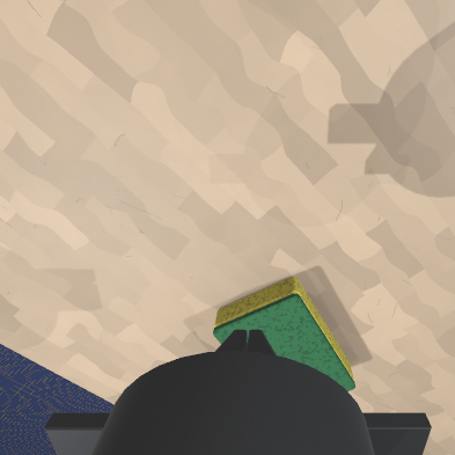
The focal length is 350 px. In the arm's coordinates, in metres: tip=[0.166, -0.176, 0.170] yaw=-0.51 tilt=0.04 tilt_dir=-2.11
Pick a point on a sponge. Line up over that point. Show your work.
Sponge: pixel (288, 328)
Going straight down, the gripper lands at: (256, 228)
Error right in the image ≈ 0.024 m
Error up in the image ≈ -0.071 m
Image right, in the arm's axes = (cos(yaw), sin(yaw)) = (cos(-0.51), sin(-0.51)) = (0.873, -0.488)
Image up, in the arm's axes = (-sin(yaw), cos(yaw)) = (0.488, 0.873)
Move = error right × image right + error up × image up = 0.024 × (0.873, -0.488) + (-0.071) × (0.488, 0.873) = (-0.014, -0.074) m
Goal = tip + move = (0.166, -0.176) + (-0.014, -0.074) = (0.152, -0.250) m
Length of the move = √((-0.014)² + (-0.074)²) = 0.075 m
Lined up already (within 0.02 m)? 0.075 ≥ 0.02, so no
